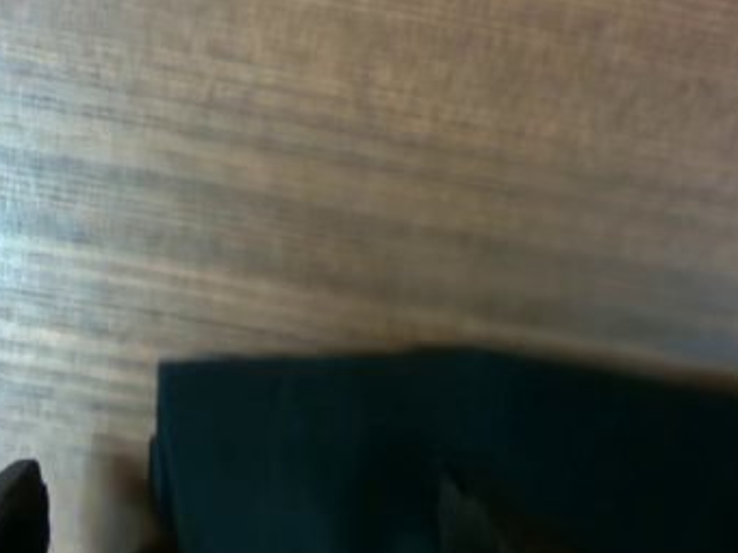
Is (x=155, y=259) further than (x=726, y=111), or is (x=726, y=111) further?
(x=726, y=111)

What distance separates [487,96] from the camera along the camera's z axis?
0.12m

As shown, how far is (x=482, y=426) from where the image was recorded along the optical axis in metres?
0.12

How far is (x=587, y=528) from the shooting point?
12.1cm

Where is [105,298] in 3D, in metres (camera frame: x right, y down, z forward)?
(-0.043, 0.004, 0.111)

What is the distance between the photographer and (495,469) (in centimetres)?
11.9

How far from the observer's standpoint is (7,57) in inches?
4.32

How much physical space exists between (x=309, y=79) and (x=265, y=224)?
0.086 feet

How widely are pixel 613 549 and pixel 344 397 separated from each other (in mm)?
49

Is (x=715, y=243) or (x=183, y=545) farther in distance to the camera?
(x=715, y=243)

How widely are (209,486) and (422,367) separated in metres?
0.04

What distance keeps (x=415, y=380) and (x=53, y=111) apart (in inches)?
2.96

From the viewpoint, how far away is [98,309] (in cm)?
11.1

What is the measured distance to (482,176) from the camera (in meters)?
0.12

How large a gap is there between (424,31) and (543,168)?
0.103 ft

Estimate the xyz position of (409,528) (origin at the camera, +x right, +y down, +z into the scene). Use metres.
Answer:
(0.006, 0.040, 0.115)

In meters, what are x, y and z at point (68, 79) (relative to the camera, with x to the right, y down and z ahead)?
(-0.051, -0.033, 0.112)

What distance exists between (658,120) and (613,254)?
0.03 meters

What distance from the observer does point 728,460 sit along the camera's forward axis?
0.414 ft

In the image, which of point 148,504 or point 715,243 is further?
point 715,243

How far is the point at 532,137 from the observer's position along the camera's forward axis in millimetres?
126
